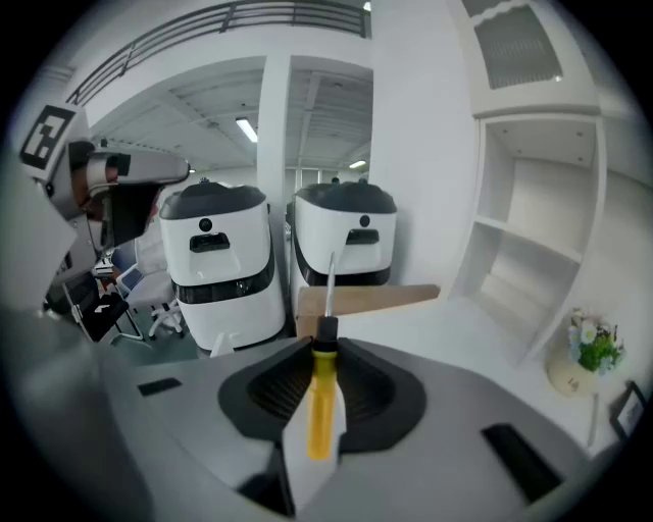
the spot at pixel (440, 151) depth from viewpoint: 524 millimeters
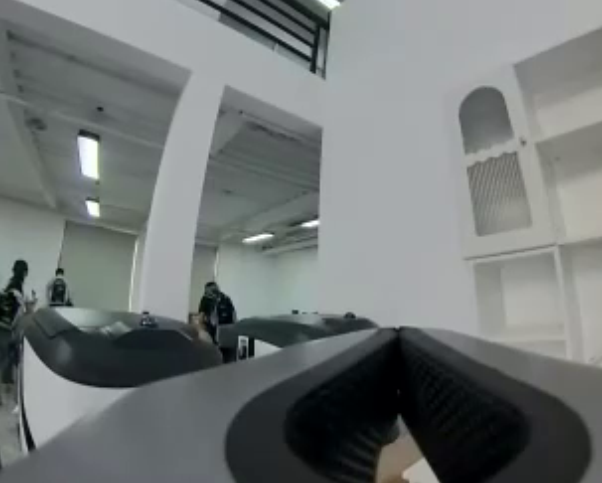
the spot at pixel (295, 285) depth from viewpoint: 6013 millimeters
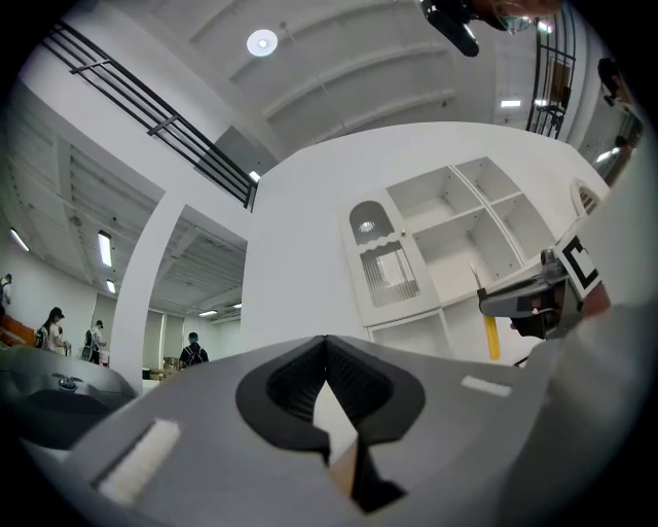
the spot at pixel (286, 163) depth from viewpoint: 2133 millimeters
